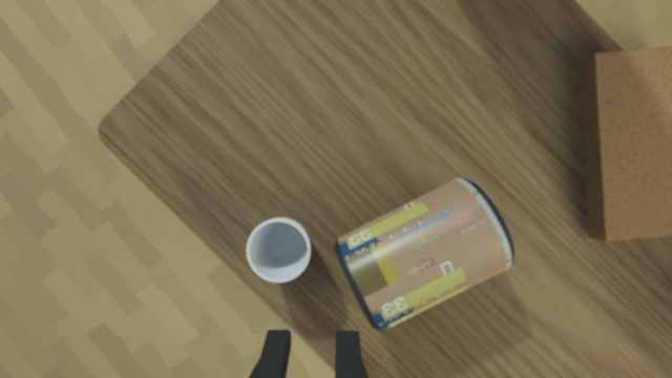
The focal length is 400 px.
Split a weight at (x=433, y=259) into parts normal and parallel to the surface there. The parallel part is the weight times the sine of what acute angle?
3°

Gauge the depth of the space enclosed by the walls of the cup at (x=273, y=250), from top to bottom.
4.3 cm

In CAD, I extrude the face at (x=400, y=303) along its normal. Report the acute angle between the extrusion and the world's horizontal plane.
64°

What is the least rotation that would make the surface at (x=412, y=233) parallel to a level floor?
37°

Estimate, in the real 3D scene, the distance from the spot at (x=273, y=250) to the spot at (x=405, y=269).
11.6 cm

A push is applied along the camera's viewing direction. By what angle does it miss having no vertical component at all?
88°

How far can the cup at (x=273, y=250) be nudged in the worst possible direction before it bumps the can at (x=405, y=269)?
1.7 cm

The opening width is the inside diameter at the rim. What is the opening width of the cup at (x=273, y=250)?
4.1 cm

